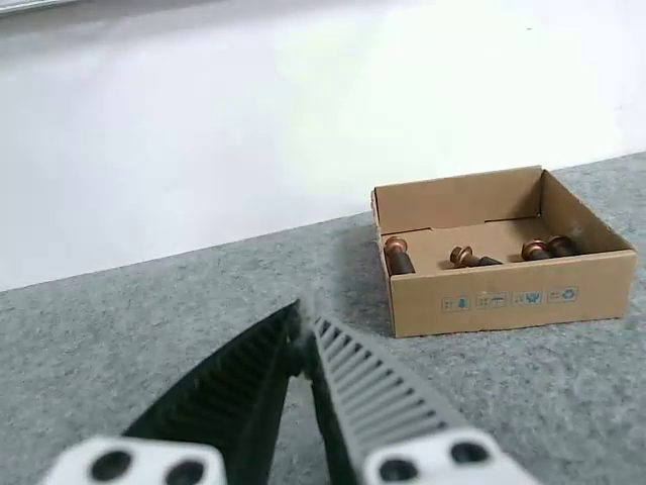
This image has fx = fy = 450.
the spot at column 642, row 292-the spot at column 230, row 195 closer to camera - The spot at column 642, row 292
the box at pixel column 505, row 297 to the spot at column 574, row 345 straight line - 5.0 cm
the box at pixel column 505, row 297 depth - 28.9 cm
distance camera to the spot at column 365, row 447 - 8.1 cm
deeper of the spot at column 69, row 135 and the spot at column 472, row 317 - The spot at column 69, row 135
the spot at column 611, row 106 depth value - 48.8 cm
